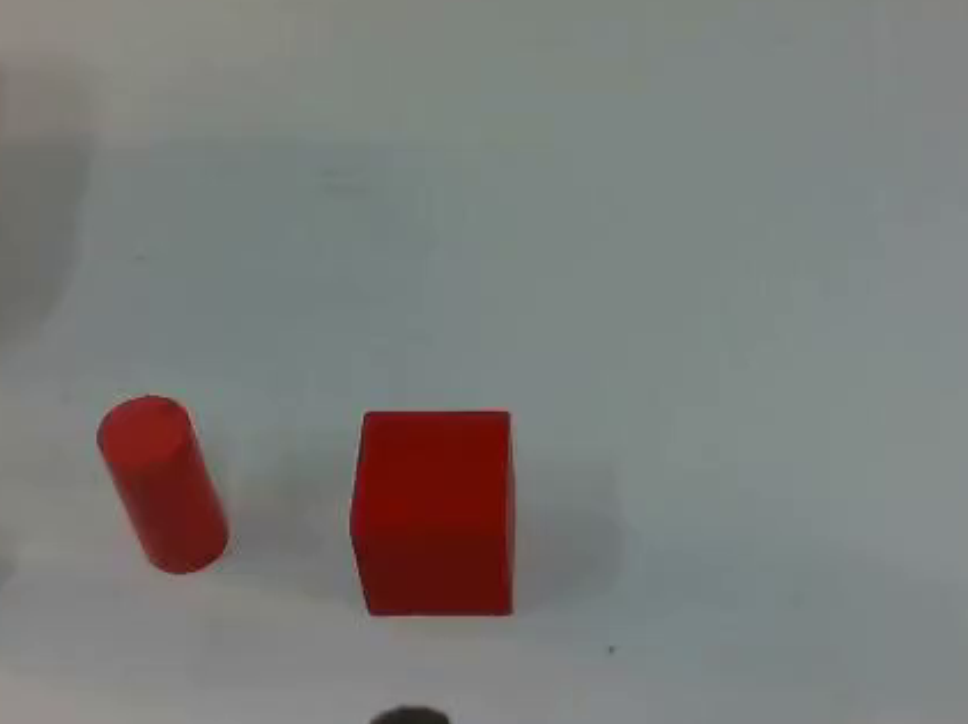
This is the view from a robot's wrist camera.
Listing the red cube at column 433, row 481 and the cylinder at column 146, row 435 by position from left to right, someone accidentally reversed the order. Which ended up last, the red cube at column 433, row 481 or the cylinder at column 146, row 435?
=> the cylinder
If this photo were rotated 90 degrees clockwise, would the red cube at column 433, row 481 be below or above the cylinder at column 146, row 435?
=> below
